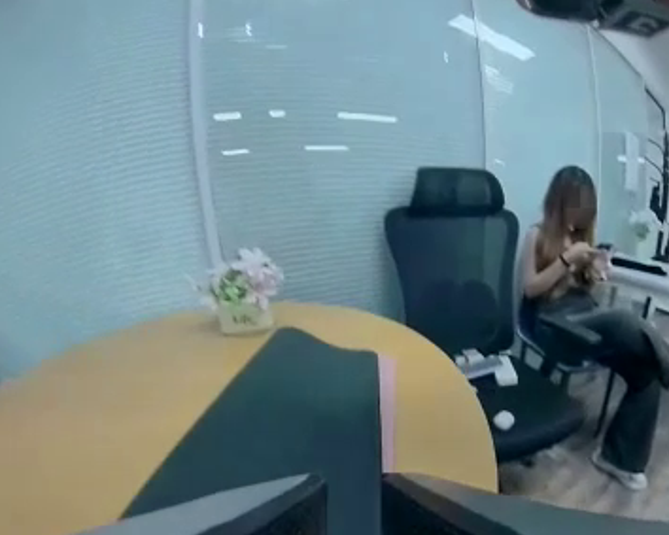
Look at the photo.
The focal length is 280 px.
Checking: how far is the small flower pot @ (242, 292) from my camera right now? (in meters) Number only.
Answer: 0.580
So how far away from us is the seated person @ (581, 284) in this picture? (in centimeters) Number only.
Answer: 106.2
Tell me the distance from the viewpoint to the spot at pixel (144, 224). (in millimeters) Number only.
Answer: 850
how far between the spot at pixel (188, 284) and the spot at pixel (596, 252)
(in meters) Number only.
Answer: 1.532
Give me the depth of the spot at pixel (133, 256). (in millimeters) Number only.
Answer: 846
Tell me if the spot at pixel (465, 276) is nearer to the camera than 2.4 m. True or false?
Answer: True
